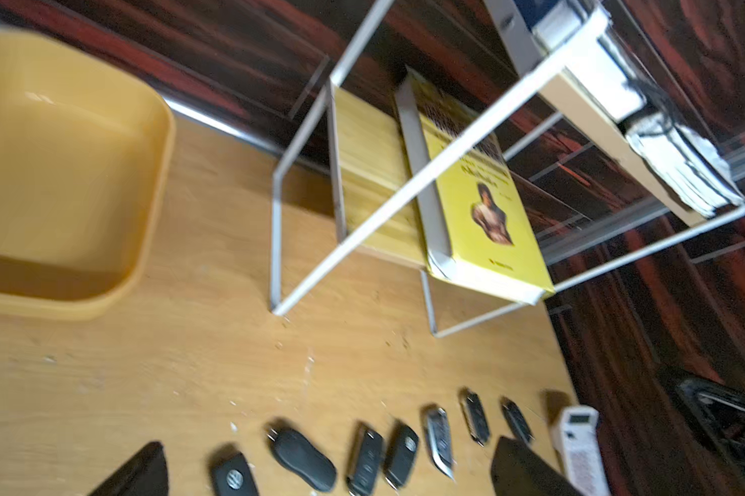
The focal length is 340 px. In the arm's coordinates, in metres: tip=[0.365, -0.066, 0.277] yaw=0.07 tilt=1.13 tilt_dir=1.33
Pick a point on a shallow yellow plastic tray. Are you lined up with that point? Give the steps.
Shallow yellow plastic tray: pixel (0, 209)
Spot straight below the gripper: (149, 482)
Gap right in the image ≈ -0.179 m
Gap up in the image ≈ 0.197 m
Image right, in the arm's axes = (cos(yaw), sin(yaw)) = (cos(0.07), sin(0.07)) = (0.998, 0.070)
Image up, in the arm's axes = (-sin(yaw), cos(yaw)) = (-0.070, 0.998)
Move = gap right × image right + gap up × image up = -0.179 × (0.998, 0.070) + 0.197 × (-0.070, 0.998) = (-0.192, 0.184) m
Goal = tip + move = (0.365, -0.066) + (-0.192, 0.184) = (0.173, 0.118) m
Distance to move = √((-0.192)² + 0.184²) = 0.266 m
Lined up (within 0.02 m)? 0.266 ≥ 0.02, so no
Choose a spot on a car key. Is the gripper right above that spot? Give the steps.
Car key: pixel (235, 488)
Spot straight below the gripper: (149, 482)
Gap right in the image ≈ 0.069 m
Gap up in the image ≈ -0.004 m
Image right, in the arm's axes = (cos(yaw), sin(yaw)) = (cos(0.07), sin(0.07)) = (0.998, 0.070)
Image up, in the arm's axes = (-sin(yaw), cos(yaw)) = (-0.070, 0.998)
Move = gap right × image right + gap up × image up = 0.069 × (0.998, 0.070) + (-0.004) × (-0.070, 0.998) = (0.069, 0.001) m
Goal = tip + move = (0.365, -0.066) + (0.069, 0.001) = (0.434, -0.065) m
Distance to move = √(0.069² + 0.001²) = 0.069 m
Lined up (within 0.02 m)? 0.069 ≥ 0.02, so no
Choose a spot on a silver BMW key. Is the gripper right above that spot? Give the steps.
Silver BMW key: pixel (436, 419)
Spot straight below the gripper: (149, 482)
Gap right in the image ≈ 0.344 m
Gap up in the image ≈ 0.074 m
Image right, in the arm's axes = (cos(yaw), sin(yaw)) = (cos(0.07), sin(0.07)) = (0.998, 0.070)
Image up, in the arm's axes = (-sin(yaw), cos(yaw)) = (-0.070, 0.998)
Move = gap right × image right + gap up × image up = 0.344 × (0.998, 0.070) + 0.074 × (-0.070, 0.998) = (0.338, 0.098) m
Goal = tip + move = (0.365, -0.066) + (0.338, 0.098) = (0.703, 0.032) m
Distance to move = √(0.338² + 0.098²) = 0.352 m
Lined up (within 0.02 m)? 0.352 ≥ 0.02, so no
